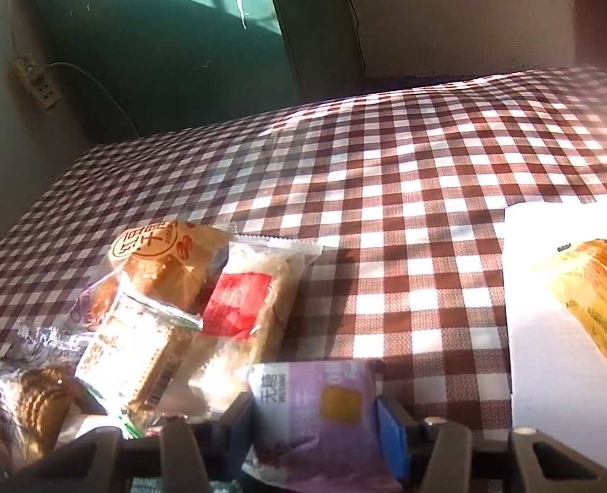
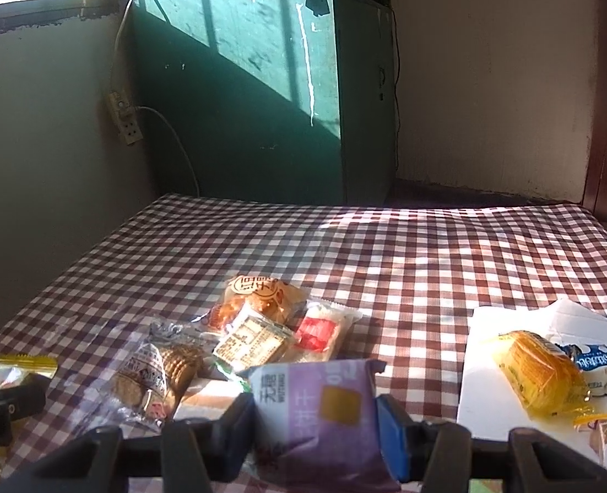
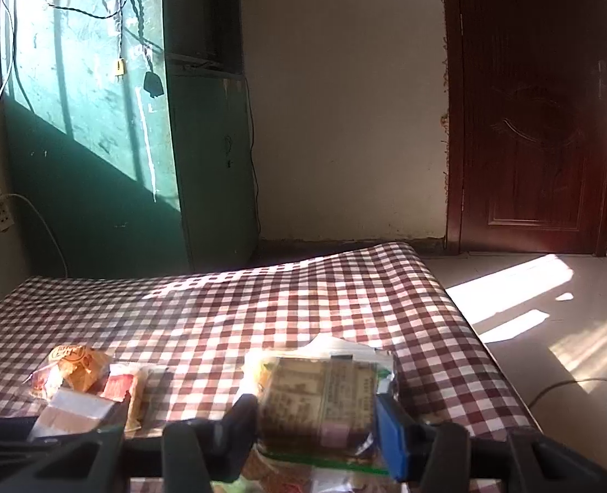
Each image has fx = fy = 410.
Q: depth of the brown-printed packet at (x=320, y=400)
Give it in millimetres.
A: Depth: 128 mm.
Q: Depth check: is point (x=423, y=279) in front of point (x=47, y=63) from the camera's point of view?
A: Yes.
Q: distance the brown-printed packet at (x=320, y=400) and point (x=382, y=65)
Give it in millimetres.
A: Somewhere around 1697 mm.
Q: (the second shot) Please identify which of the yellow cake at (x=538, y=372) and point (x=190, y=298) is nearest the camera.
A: The yellow cake at (x=538, y=372) is nearer the lens.
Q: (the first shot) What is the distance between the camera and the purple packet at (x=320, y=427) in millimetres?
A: The camera is 119 mm from the purple packet at (x=320, y=427).
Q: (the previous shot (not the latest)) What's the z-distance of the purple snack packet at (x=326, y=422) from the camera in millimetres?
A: The depth is 119 mm.
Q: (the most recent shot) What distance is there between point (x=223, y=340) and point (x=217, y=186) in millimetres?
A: Close to 827 mm.
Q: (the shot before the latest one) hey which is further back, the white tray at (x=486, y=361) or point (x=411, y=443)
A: Farther: the white tray at (x=486, y=361)
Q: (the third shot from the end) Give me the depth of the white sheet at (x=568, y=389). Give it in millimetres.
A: Maybe 146 mm.
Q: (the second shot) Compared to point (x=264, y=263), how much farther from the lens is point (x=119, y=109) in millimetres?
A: About 431 mm.
